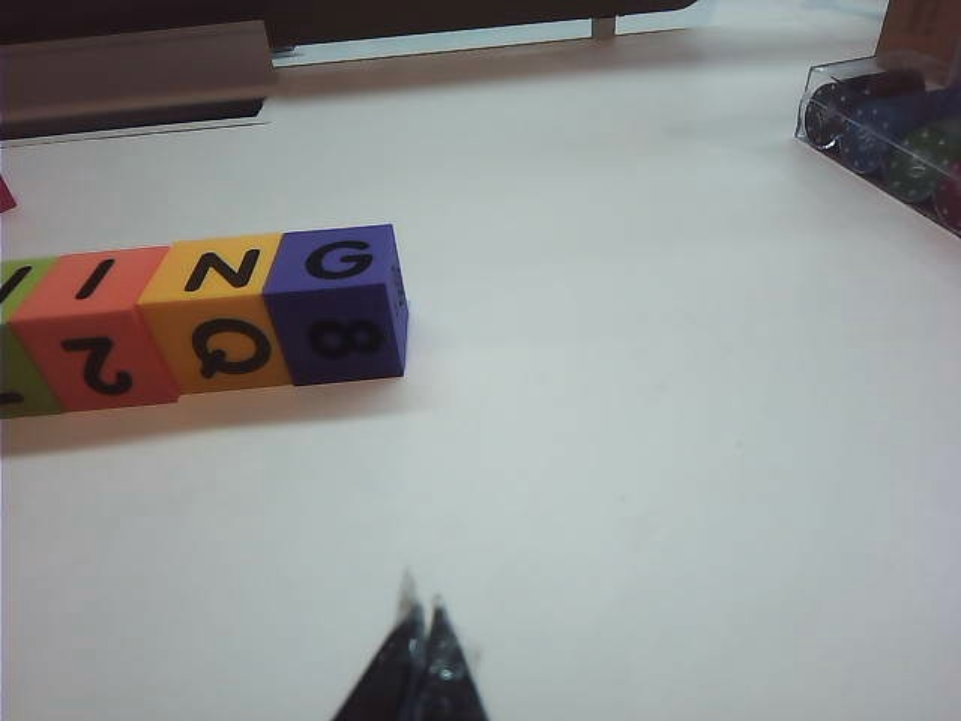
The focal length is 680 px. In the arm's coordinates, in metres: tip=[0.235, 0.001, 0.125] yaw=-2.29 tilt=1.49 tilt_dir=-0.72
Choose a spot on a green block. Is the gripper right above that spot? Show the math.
Green block: at (24, 391)
Where the gripper would land: below the picture
Gap right in the picture: about -0.210 m
Gap up in the picture: about 0.180 m
Picture right, in the arm's axes = (cos(yaw), sin(yaw)) = (cos(-2.29), sin(-2.29)) = (-0.659, -0.752)
Picture up, in the arm's axes = (-sin(yaw), cos(yaw)) = (0.752, -0.659)
Move = gap right * picture right + gap up * picture up = -0.210 * (-0.659, -0.752) + 0.180 * (0.752, -0.659) = (0.274, 0.039) m
Goal = tip + move = (0.235, 0.001) + (0.274, 0.039) = (0.509, 0.040) m
Distance to move = sqrt(0.274^2 + 0.039^2) = 0.277 m
Lined up (within 0.02 m)? 0.277 >= 0.02, so no
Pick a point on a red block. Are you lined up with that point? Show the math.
Red block: at (81, 329)
Where the gripper would land: below the picture
Gap right in the picture: about -0.172 m
Gap up in the picture: about 0.184 m
Picture right, in the arm's axes = (cos(yaw), sin(yaw)) = (cos(-2.29), sin(-2.29)) = (-0.659, -0.752)
Picture up, in the arm's axes = (-sin(yaw), cos(yaw)) = (0.752, -0.659)
Move = gap right * picture right + gap up * picture up = -0.172 * (-0.659, -0.752) + 0.184 * (0.752, -0.659) = (0.252, 0.008) m
Goal = tip + move = (0.235, 0.001) + (0.252, 0.008) = (0.487, 0.009) m
Distance to move = sqrt(0.252^2 + 0.008^2) = 0.252 m
Lined up (within 0.02 m)? 0.252 >= 0.02, so no
